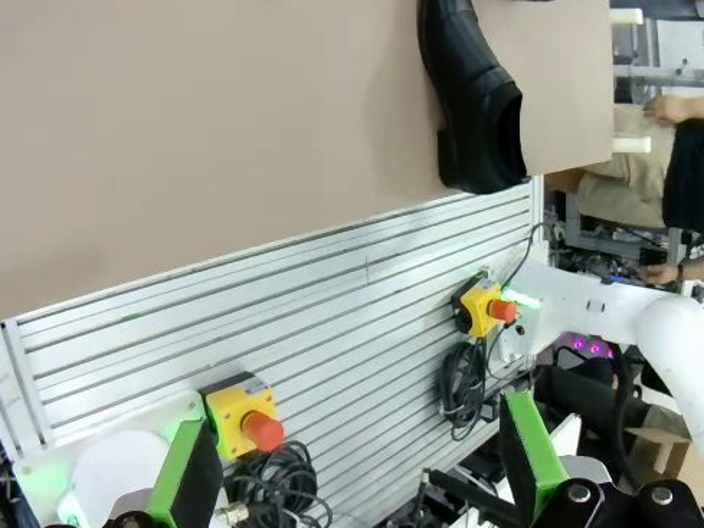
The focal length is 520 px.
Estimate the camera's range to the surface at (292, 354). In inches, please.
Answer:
27.3 in from the camera.
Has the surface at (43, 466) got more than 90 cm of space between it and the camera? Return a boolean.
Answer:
false
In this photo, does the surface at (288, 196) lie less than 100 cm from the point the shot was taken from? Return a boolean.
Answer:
true
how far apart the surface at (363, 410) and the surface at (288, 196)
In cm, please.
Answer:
That's roughly 45.6 cm.
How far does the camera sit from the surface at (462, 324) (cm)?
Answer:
It's roughly 91.7 cm from the lens.
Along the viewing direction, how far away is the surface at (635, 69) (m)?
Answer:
Around 2.167 m.
